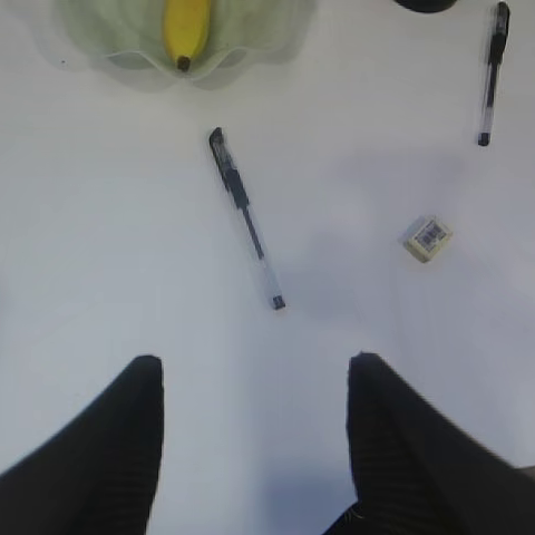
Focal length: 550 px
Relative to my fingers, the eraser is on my right.
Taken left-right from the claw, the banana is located 0.05 meters left.
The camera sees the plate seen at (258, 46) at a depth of 0.47 meters.
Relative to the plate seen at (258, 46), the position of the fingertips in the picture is lower.
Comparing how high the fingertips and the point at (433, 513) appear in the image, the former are higher.
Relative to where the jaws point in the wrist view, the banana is 0.08 meters up.
